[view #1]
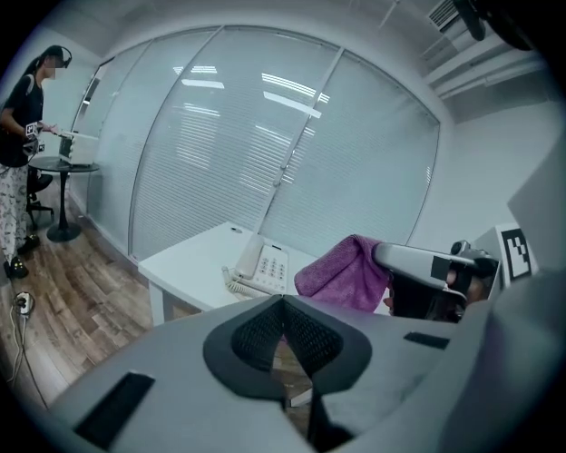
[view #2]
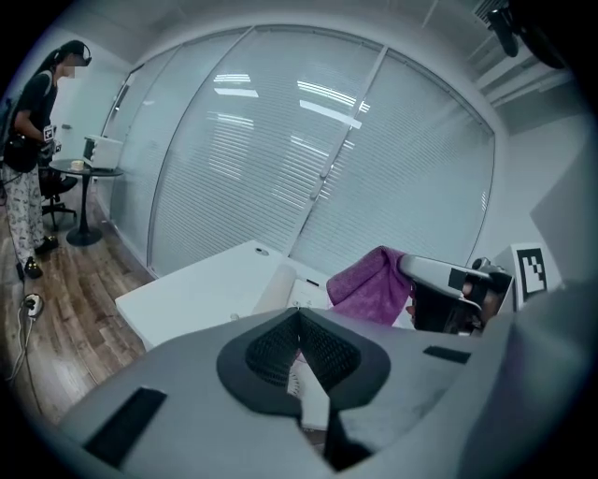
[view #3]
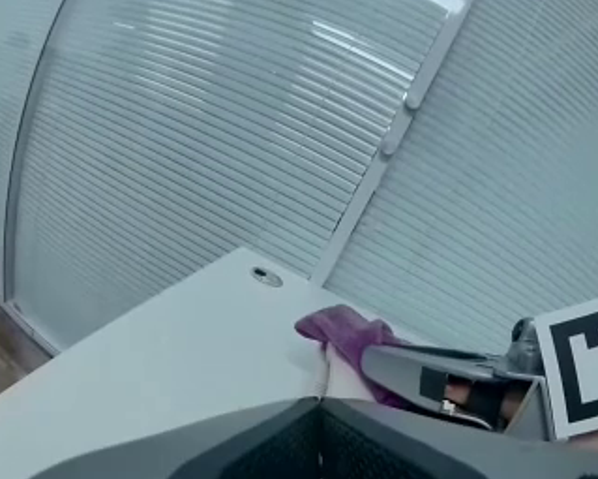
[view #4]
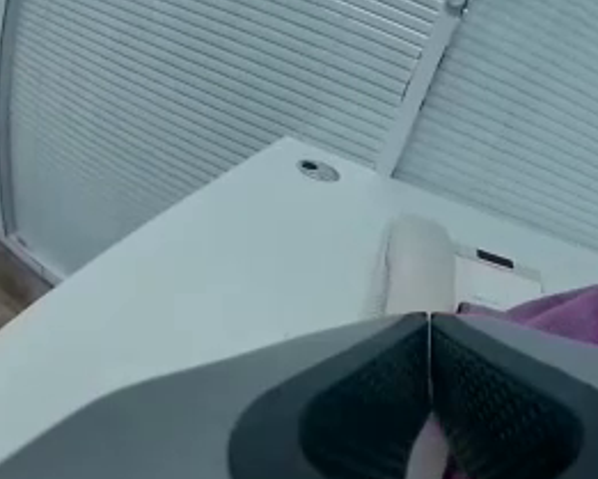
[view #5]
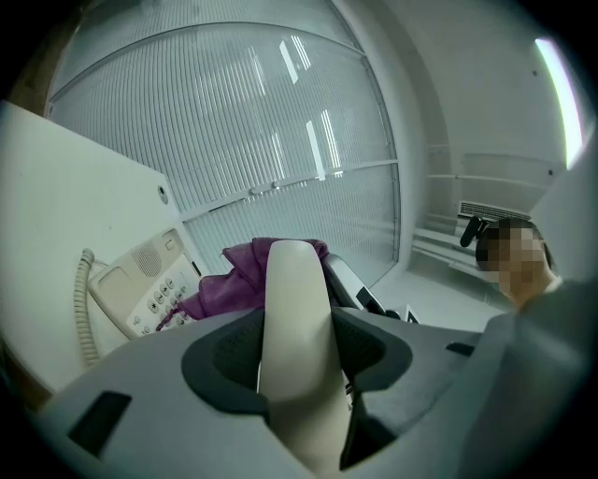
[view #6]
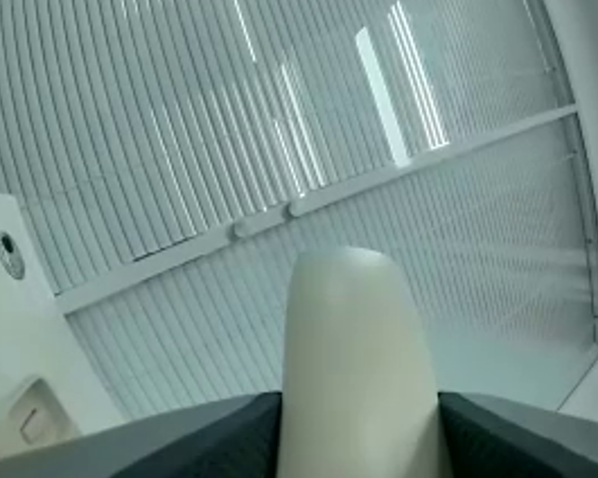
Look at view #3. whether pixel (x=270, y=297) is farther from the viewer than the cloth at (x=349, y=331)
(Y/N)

Y.

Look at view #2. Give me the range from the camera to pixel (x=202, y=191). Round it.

29 inches.

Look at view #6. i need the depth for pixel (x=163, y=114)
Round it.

23 inches.

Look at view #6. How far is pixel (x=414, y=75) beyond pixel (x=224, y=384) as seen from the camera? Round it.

5 inches.

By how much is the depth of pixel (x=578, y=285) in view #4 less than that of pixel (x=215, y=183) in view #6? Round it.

7 inches.

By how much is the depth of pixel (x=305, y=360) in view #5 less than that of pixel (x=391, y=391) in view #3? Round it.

5 inches.

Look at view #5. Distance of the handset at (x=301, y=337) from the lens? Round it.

3 inches.

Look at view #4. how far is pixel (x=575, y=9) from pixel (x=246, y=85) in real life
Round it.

24 inches.

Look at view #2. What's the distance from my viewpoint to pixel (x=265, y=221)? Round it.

28 inches.

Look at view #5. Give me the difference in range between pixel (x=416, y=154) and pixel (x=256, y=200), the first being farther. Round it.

24 inches.

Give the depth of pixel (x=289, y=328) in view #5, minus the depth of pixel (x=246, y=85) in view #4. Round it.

-22 inches.

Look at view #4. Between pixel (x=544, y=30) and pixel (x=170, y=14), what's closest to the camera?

Pixel (x=544, y=30).

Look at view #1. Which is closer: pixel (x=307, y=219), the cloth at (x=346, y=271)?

The cloth at (x=346, y=271).

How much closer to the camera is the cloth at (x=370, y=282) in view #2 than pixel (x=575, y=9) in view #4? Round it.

8 inches.

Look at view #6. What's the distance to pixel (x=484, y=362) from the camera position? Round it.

34 inches.

